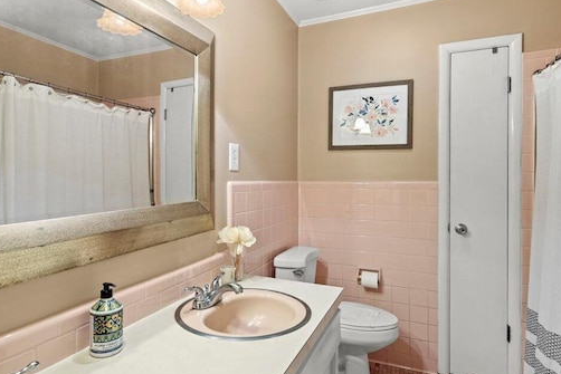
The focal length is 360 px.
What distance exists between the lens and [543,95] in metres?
1.96

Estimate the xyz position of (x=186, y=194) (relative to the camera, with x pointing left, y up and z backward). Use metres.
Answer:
(0.36, -0.03, -1.35)

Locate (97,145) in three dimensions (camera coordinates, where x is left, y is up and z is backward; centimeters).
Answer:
(52, 12, -97)

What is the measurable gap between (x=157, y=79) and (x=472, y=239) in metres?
2.03

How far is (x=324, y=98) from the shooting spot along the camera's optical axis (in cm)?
259

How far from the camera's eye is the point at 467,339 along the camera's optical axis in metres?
2.28

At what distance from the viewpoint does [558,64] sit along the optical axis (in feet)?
5.87

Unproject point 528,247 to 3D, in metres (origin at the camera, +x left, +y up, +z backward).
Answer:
(-1.41, -0.34, -2.16)

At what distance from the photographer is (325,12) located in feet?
8.18

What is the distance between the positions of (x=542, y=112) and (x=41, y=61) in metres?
2.25

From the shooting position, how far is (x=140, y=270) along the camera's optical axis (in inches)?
43.8

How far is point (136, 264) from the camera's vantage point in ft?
3.61

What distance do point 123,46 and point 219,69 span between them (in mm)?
572

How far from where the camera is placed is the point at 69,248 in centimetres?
86

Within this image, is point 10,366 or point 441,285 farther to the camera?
point 441,285

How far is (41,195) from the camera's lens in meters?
0.81

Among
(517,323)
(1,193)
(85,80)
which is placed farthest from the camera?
(517,323)

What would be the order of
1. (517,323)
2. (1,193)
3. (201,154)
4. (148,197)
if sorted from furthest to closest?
(517,323) → (201,154) → (148,197) → (1,193)

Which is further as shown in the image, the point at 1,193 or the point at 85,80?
the point at 85,80

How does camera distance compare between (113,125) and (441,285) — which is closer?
(113,125)

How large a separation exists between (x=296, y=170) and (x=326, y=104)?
20.4 inches

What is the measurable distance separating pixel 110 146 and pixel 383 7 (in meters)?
2.13

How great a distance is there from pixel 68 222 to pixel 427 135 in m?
2.13
